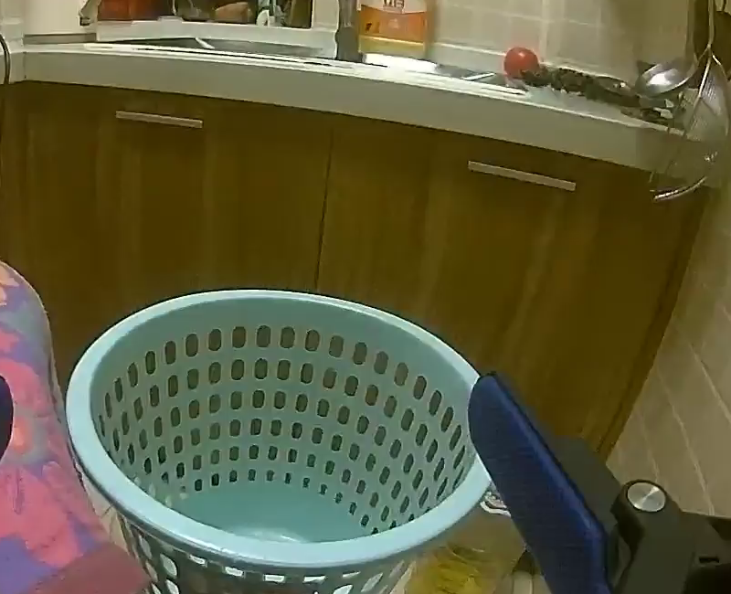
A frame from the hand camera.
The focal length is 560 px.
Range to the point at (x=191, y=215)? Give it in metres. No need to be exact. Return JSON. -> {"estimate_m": 0.78}
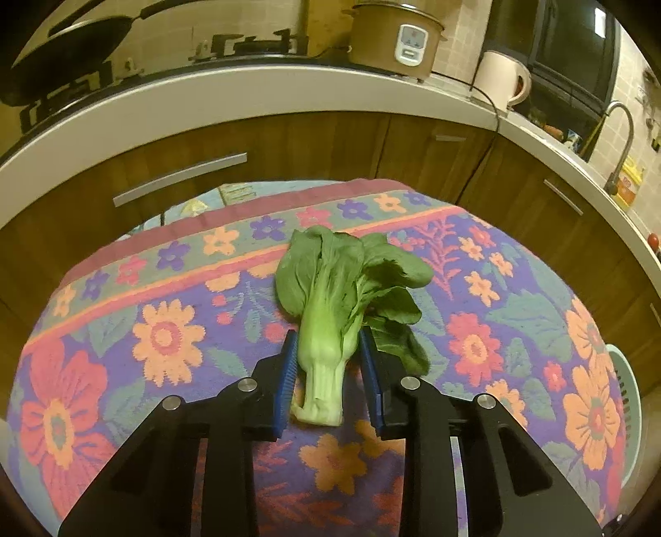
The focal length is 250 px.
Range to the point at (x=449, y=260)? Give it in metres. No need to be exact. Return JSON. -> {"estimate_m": 0.19}
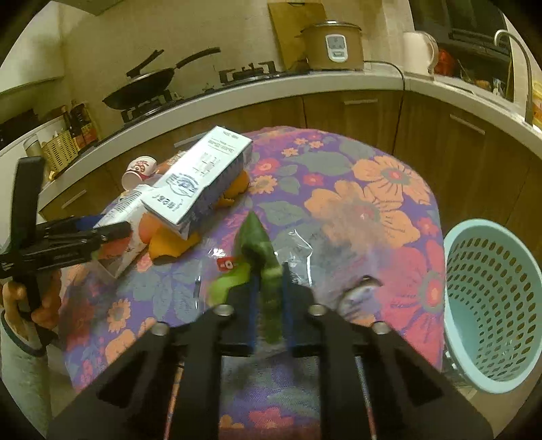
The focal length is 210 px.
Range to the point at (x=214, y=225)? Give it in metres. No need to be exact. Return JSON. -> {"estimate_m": 0.24}
